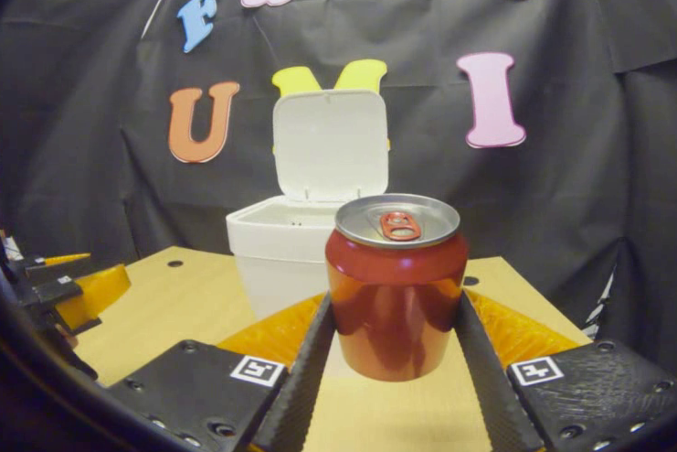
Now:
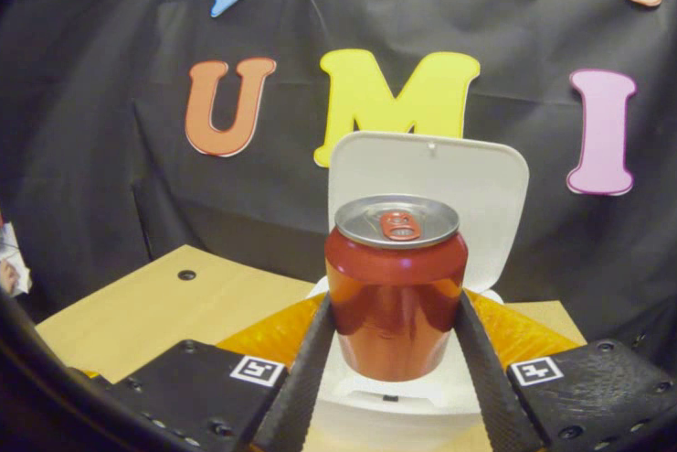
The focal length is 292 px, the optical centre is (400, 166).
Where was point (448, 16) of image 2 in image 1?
[362, 33]
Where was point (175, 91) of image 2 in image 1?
[159, 115]
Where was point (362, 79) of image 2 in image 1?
[302, 88]
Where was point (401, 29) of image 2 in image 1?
[329, 48]
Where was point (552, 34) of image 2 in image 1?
[441, 34]
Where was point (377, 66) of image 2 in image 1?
[313, 77]
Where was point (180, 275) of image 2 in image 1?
[169, 264]
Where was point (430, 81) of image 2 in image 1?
[351, 83]
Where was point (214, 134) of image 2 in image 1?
[193, 145]
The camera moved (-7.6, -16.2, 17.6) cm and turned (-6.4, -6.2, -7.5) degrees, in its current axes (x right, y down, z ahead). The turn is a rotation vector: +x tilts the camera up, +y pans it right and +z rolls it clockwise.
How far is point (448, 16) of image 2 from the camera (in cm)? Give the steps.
Match in image 1: (362, 33)
Lens distortion: too large to triangulate
Depth by eye ≈ 57.0 cm
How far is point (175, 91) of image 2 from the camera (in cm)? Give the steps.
Match in image 1: (159, 115)
Lens distortion: too large to triangulate
Depth by eye ≈ 67.4 cm
